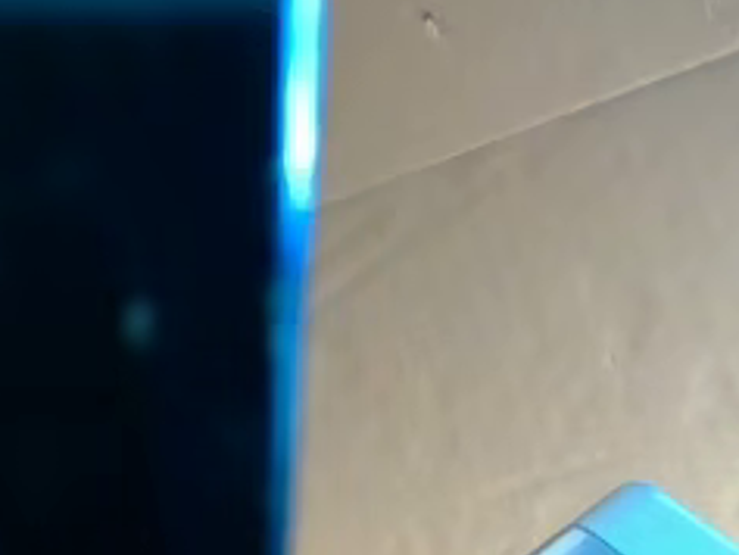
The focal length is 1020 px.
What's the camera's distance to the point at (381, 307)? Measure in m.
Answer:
Maybe 0.895 m.
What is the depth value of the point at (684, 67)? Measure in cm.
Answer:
The depth is 85.2 cm.
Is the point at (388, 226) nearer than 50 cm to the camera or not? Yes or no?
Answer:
No
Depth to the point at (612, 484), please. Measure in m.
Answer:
Looks like 0.907 m.
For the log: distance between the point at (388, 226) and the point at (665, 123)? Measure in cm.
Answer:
The distance is about 23.4 cm.
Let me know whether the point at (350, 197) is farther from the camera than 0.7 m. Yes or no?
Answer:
Yes
